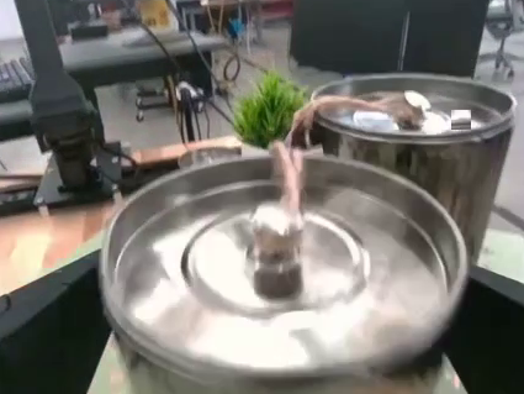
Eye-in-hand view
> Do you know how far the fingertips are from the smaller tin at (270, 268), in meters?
approx. 0.026 meters
